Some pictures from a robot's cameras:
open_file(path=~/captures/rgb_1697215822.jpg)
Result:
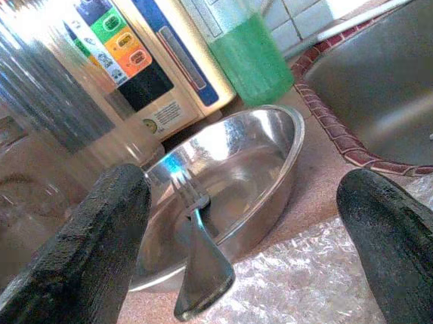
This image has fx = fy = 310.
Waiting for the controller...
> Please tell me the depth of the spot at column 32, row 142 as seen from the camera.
~27.9 centimetres
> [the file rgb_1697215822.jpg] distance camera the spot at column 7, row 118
~27.6 centimetres
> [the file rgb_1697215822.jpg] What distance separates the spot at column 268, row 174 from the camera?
~19.7 centimetres
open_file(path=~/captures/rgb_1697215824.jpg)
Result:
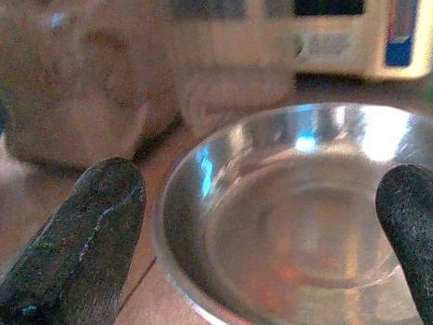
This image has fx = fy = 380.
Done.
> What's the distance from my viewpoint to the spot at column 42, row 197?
~25.5 centimetres
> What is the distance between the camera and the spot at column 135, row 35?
~22.3 centimetres
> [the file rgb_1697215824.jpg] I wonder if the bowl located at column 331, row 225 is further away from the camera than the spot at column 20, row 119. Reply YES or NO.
NO
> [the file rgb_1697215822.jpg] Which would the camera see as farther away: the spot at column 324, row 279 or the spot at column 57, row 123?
the spot at column 57, row 123
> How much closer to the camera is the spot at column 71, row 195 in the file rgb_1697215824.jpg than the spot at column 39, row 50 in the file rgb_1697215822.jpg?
18.8 centimetres
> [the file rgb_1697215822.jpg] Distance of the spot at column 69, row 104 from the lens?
~28.9 centimetres
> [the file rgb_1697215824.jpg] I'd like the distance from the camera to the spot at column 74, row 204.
~7.8 centimetres
